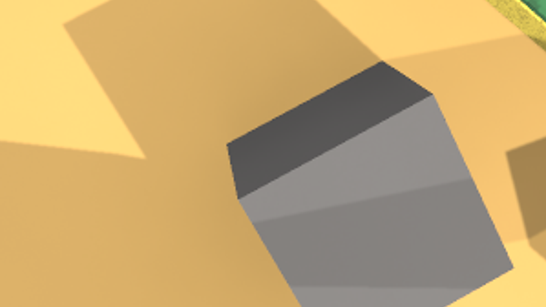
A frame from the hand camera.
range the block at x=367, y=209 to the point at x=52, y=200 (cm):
7.6
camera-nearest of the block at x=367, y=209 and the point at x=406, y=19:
block at x=367, y=209
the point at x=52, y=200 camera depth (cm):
18.9
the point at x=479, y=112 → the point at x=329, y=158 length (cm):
6.1
